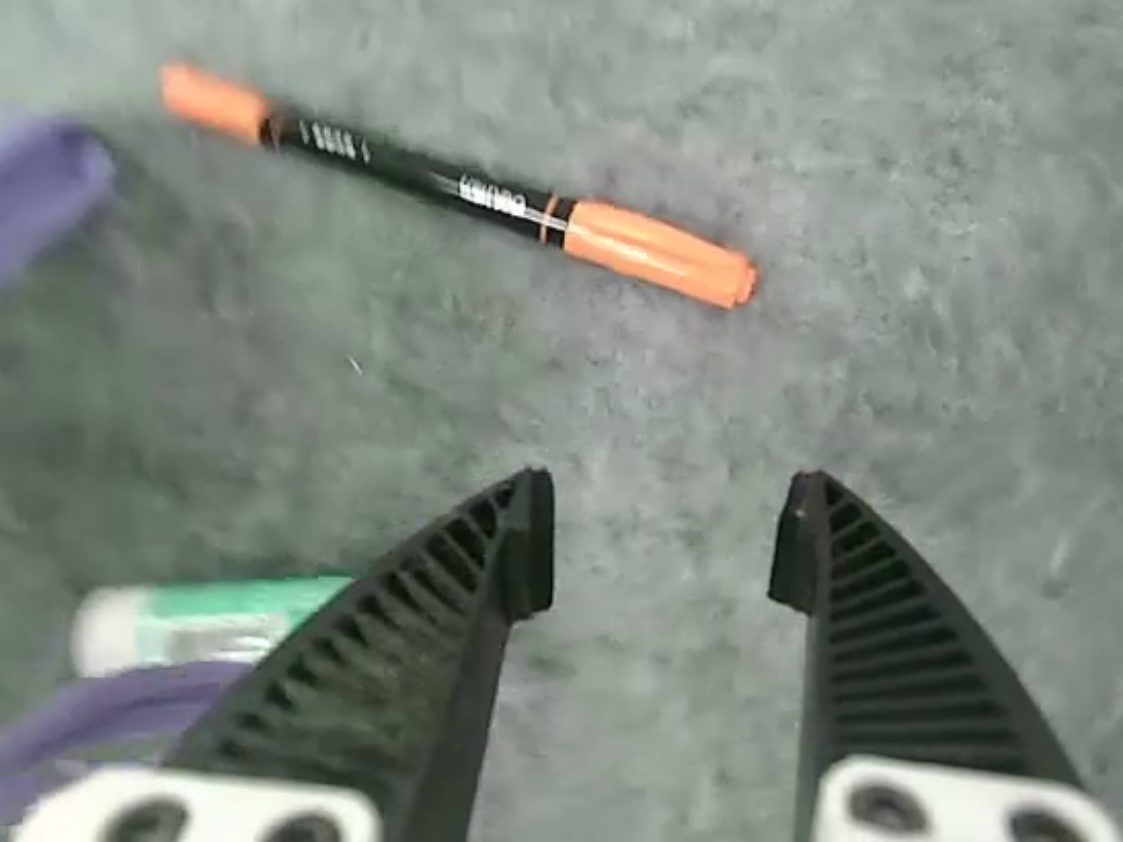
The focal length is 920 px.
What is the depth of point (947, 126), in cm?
20.7
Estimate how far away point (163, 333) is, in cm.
21.1
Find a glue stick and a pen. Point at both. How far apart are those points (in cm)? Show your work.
Glue stick: pixel (206, 623), depth: about 18.0 cm
Pen: pixel (460, 187), depth: about 20.7 cm
Offset across the image: about 9.9 cm
Depth offset = 20.7 - 18.0 = 2.7 cm
Distance = sqrt(offset across the image^2 + depth offset^2) = sqrt(9.9^2 + 2.7^2) = 10.3 cm
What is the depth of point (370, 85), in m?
0.22
